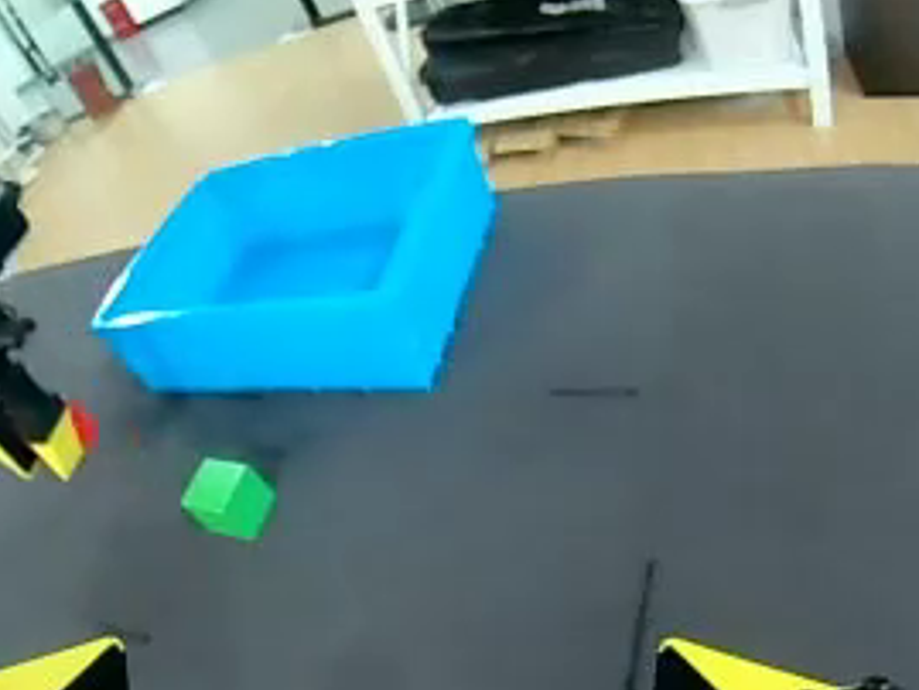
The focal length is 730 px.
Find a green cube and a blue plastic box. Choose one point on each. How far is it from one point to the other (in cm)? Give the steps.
Green cube: pixel (230, 497), depth ~ 35.5 cm
Blue plastic box: pixel (312, 264), depth ~ 51.4 cm
Offset across the image ~ 14.8 cm
Depth offset = 51.4 - 35.5 = 15.9 cm
Total distance = sqrt(offset across the image**2 + depth offset**2) = sqrt(14.8**2 + 15.9**2) = 21.7 cm
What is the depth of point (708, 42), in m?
1.52
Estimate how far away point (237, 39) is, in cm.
364.0
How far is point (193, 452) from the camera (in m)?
0.44
